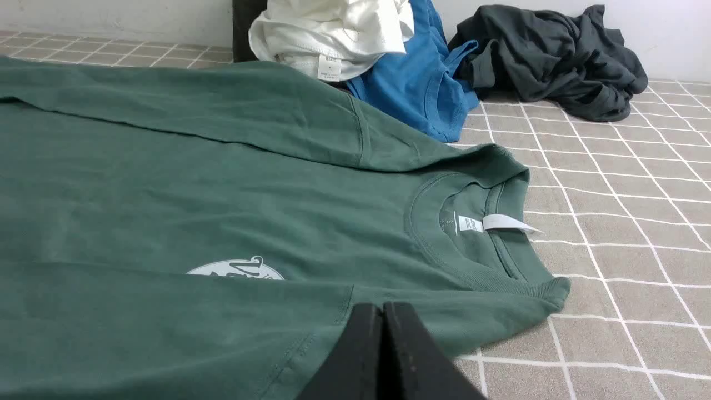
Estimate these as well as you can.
Q1. what is distance of point <139, 307> to the camera
In mm, please. No need to be exact. Leave out the unit.
A1. 308

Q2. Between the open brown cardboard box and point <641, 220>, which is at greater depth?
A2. open brown cardboard box not found

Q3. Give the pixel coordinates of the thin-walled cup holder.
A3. not found

Q4. Does point <636, 251> fall at a range of less than 210 millimetres from the camera?
A4. nope

Q5. chest logo visible?
A5. yep

